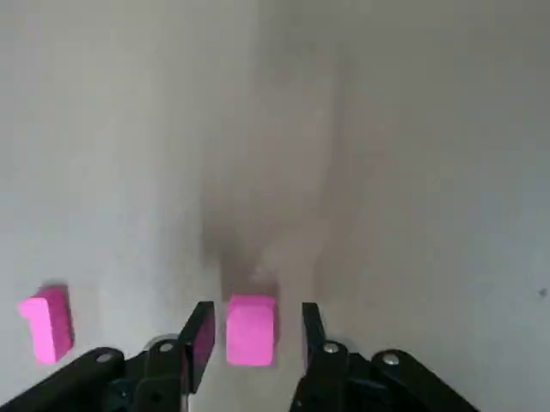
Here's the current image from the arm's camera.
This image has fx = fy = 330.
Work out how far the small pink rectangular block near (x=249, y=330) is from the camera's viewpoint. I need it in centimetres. I'd say 16.6 centimetres.
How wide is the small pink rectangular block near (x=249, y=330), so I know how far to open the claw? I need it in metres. About 0.026 metres, judging by the image.
